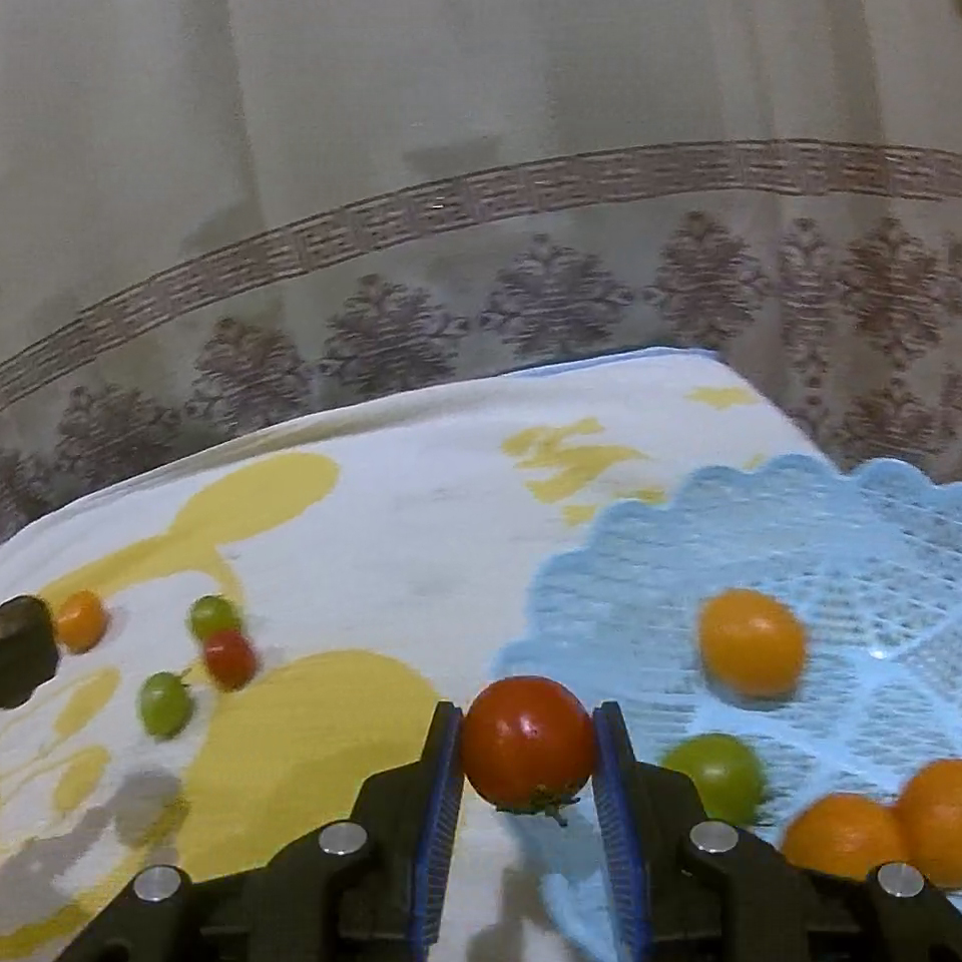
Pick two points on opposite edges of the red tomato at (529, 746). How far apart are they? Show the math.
Real span ≈ 2.7 cm
Edge pixels: (517, 815), (542, 678)
Apparent span = sqrt((542 - 517)^2 + (815 - 678)^2) = 139 px
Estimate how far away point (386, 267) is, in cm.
50.2
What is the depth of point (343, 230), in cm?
47.3
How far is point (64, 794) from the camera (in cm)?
24.1
